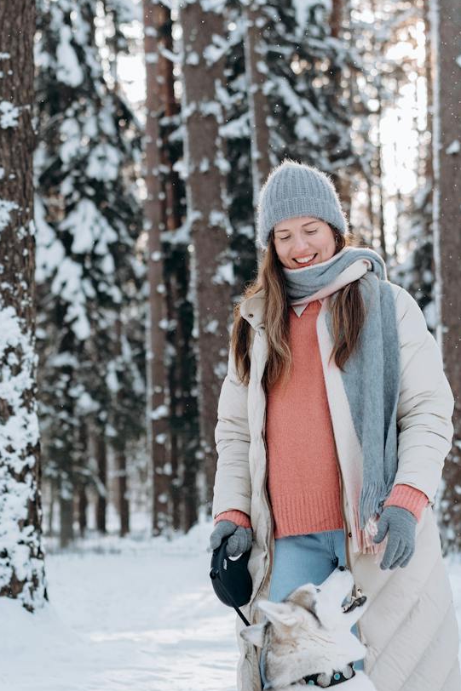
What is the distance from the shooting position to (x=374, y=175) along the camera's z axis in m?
26.2

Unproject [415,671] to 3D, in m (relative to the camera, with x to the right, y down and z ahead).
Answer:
(0.65, 1.15, 3.63)

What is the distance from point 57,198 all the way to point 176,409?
4.36 metres

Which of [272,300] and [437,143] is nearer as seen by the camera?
[272,300]

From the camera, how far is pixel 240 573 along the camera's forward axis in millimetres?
3712

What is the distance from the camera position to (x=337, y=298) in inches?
147

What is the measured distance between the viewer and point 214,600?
35.4ft

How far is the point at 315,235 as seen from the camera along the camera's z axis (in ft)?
12.5

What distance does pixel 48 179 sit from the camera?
59.5 feet

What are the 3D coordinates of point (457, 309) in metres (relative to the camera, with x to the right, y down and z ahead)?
(2.68, -0.43, 12.28)

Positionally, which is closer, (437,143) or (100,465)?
(437,143)

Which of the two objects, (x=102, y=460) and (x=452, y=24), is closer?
(x=452, y=24)

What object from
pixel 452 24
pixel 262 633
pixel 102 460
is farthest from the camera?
pixel 102 460

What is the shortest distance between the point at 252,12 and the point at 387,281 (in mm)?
12655

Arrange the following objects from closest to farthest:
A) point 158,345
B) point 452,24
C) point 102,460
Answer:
point 452,24
point 158,345
point 102,460

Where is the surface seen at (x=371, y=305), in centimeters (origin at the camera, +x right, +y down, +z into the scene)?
(50, -14, 368)

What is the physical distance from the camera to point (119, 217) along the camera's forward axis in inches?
724

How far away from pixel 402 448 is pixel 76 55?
1552cm

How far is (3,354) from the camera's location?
738 centimetres

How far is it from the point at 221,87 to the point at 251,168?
226 centimetres

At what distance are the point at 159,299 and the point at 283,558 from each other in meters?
13.1

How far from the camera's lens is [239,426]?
3.96m

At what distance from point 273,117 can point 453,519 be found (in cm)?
864
